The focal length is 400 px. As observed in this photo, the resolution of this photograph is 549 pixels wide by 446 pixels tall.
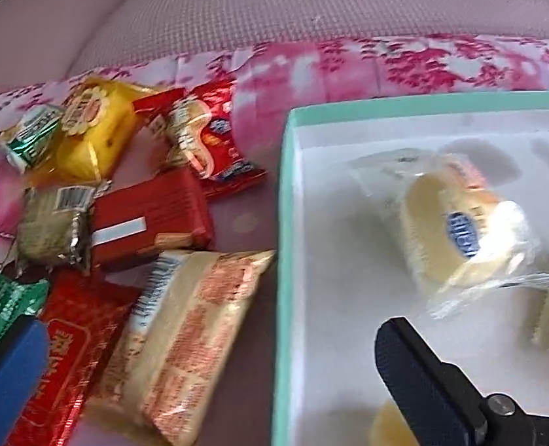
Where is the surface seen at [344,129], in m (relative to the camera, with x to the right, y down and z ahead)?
(0.044, -0.056, 0.239)

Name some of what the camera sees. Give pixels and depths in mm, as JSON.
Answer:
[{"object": "tan pack", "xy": [185, 333], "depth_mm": 154}, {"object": "tray", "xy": [283, 264], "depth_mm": 172}]

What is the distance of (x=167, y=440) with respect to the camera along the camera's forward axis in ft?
0.454

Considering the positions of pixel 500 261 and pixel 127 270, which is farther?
pixel 127 270

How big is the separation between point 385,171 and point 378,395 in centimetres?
11.0

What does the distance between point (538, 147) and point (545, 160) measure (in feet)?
0.039

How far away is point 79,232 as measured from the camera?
21.4cm

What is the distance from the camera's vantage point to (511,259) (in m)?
0.144

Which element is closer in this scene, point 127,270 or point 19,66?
point 127,270

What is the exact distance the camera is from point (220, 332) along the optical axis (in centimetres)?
15.6

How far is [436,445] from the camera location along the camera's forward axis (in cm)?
7.6

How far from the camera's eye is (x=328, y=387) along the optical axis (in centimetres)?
16.4

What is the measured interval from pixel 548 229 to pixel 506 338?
0.234 ft

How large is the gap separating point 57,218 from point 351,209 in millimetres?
173

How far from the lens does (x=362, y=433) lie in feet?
0.494

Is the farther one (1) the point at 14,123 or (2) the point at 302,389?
(1) the point at 14,123

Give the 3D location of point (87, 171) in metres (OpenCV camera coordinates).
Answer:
(-0.122, -0.033, 0.242)

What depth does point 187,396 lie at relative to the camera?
0.145 metres
